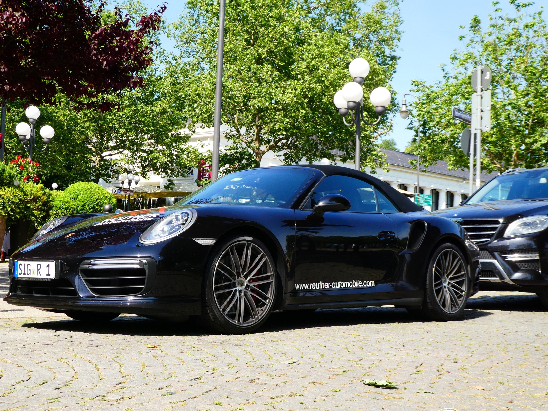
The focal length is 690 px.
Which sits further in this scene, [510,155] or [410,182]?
[410,182]

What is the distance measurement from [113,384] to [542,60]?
84.3ft

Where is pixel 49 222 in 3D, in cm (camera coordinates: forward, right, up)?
(603, -199, -15)

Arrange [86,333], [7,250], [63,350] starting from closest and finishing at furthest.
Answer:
[63,350] < [86,333] < [7,250]

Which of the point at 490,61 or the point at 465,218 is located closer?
the point at 465,218

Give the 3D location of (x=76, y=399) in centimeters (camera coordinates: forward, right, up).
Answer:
(301, -87, -86)

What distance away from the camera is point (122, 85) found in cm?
869

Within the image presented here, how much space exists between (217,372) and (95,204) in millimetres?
11706

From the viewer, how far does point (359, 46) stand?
48.1 m

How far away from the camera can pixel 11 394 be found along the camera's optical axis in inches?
121

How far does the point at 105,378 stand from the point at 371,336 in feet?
8.16

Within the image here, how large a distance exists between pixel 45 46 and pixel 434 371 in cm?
623

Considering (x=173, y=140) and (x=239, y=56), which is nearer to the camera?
(x=239, y=56)

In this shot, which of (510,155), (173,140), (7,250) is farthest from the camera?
(173,140)

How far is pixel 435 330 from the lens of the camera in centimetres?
585

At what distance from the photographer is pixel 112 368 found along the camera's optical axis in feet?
12.0

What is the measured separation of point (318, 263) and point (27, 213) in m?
9.60

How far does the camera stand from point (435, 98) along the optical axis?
27569 mm

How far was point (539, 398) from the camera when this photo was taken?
3.50 m

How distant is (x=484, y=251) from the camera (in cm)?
781

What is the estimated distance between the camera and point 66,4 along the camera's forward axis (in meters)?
8.27

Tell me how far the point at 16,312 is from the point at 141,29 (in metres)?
4.37

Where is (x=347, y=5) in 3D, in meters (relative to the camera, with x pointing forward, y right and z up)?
(46.30, 4.90, 13.48)
